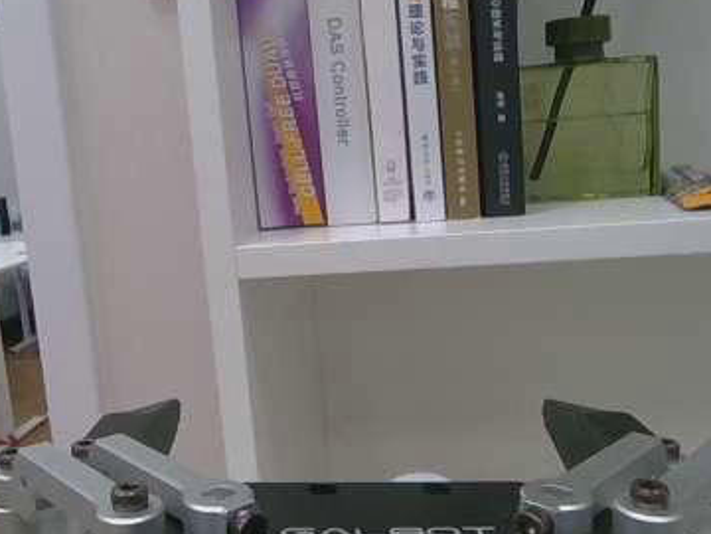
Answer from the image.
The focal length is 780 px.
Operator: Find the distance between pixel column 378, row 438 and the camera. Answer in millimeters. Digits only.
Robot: 692
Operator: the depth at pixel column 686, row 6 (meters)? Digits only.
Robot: 0.602
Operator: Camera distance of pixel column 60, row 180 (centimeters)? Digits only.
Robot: 67.9
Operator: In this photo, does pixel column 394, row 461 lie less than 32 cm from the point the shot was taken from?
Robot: No
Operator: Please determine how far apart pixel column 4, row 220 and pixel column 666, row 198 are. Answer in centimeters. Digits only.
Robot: 437.8
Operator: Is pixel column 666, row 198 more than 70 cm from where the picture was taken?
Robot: No
